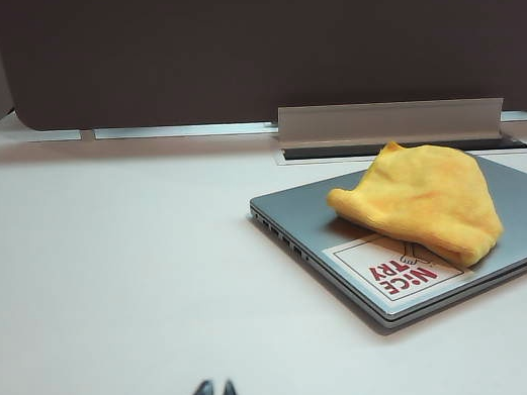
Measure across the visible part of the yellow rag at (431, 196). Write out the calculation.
Real size ~ 14.3 cm
Edge pixels: (367, 170), (502, 225)
Size in pixels = sqrt((502 - 367)**2 + (225 - 170)**2) = 146 px
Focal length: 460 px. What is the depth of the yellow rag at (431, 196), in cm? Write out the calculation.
Distance = focal length * real size / size in pixels = 460 * 14.3 / 146 = 45.1 cm
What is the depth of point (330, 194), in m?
0.441
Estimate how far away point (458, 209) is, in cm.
41.1
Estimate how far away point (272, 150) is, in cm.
71.0
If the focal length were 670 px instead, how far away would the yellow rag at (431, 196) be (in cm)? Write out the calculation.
Distance = focal length * real size / size in pixels = 670 * 14.3 / 146 = 65.6 cm
